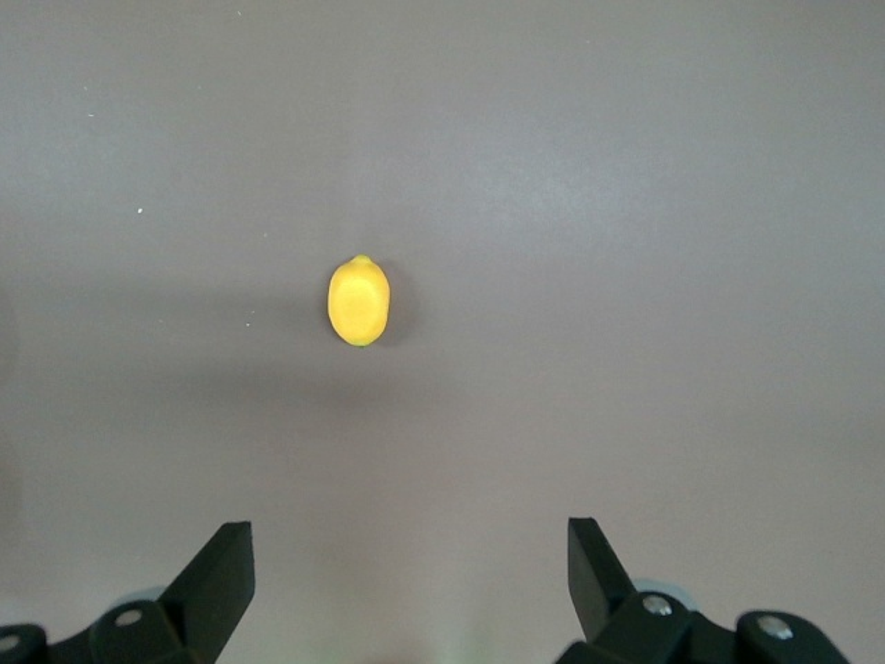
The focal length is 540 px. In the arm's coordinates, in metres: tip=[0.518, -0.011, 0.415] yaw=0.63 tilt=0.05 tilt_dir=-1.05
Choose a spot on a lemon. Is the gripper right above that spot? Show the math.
Lemon: pixel (357, 287)
Spot straight below the gripper: (434, 325)
Gap right in the image ≈ -0.072 m
Gap up in the image ≈ 0.047 m
Image right, in the arm's axes = (cos(yaw), sin(yaw)) = (cos(0.63), sin(0.63)) = (0.808, 0.589)
Image up, in the arm's axes = (-sin(yaw), cos(yaw)) = (-0.589, 0.808)
Move = gap right × image right + gap up × image up = -0.072 × (0.808, 0.589) + 0.047 × (-0.589, 0.808) = (-0.086, -0.004) m
Goal = tip + move = (0.518, -0.011) + (-0.086, -0.004) = (0.432, -0.015) m
Distance to move = √((-0.086)² + (-0.004)²) = 0.086 m
Lined up (within 0.02 m)? 0.086 ≥ 0.02, so no
